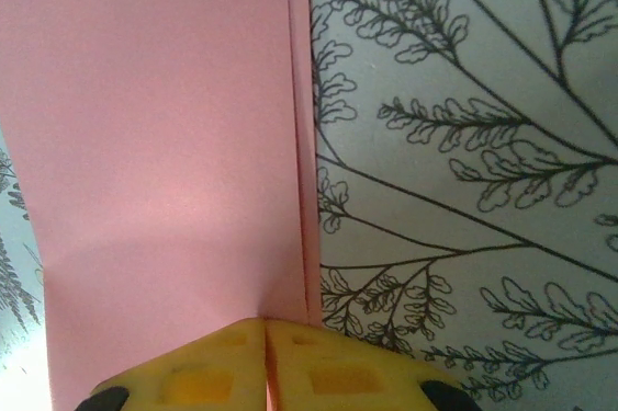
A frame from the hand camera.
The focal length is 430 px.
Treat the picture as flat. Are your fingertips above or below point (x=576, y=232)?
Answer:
below
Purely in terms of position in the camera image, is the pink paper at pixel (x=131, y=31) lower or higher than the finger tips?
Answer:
higher
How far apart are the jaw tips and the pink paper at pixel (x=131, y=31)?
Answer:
6.9 centimeters
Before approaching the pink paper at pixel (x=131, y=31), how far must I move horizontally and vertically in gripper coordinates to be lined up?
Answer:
2.7 centimeters left / 6.2 centimeters up
